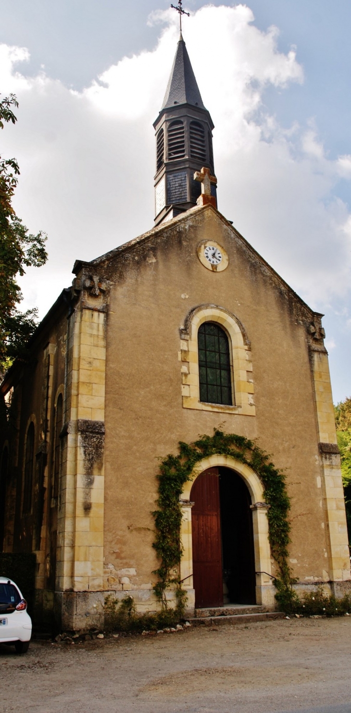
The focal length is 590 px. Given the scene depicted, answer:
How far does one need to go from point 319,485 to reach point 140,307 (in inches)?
246

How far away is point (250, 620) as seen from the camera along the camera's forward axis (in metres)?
12.2

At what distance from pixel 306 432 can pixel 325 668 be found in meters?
7.68

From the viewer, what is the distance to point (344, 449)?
1249 inches

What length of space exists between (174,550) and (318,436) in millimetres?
5162

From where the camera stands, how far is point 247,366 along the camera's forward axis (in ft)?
47.5

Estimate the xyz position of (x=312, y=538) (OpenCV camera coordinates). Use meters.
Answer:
(3.25, 4.32, 14.05)

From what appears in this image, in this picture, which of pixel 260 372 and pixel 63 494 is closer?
pixel 63 494

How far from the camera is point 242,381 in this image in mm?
14250

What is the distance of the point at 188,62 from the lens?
2325cm

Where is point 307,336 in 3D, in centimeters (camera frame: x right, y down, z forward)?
(356, -55, 1599)

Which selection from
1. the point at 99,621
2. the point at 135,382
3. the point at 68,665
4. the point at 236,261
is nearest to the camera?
the point at 68,665

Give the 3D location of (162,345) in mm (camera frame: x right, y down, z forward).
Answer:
(-300, -256, 13398)

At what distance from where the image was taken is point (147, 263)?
45.3 ft

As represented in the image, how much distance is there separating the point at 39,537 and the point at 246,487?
189 inches

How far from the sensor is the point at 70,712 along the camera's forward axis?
5.81 metres

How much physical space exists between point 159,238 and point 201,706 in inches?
413

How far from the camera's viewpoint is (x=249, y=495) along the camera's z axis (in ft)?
45.1

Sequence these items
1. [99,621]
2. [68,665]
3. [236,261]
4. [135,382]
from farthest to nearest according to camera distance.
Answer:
[236,261], [135,382], [99,621], [68,665]

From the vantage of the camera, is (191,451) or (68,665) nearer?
(68,665)

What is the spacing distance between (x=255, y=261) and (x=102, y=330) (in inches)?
207

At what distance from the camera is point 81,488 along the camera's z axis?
1127cm

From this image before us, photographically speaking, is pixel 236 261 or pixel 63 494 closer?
pixel 63 494
